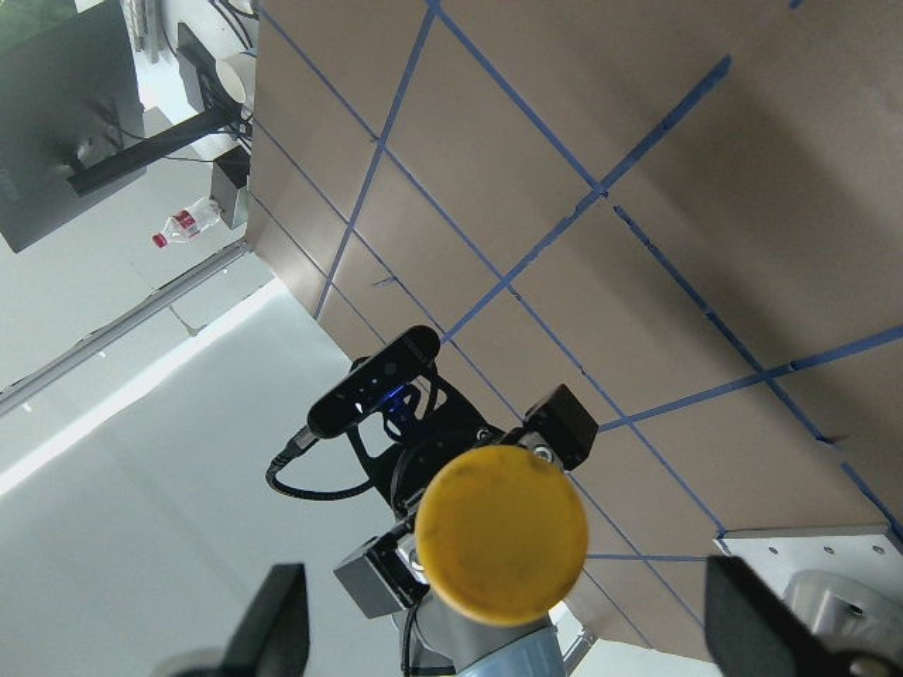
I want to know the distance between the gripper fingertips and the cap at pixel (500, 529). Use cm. The fingertips are 3.0cm from the cap at pixel (500, 529).
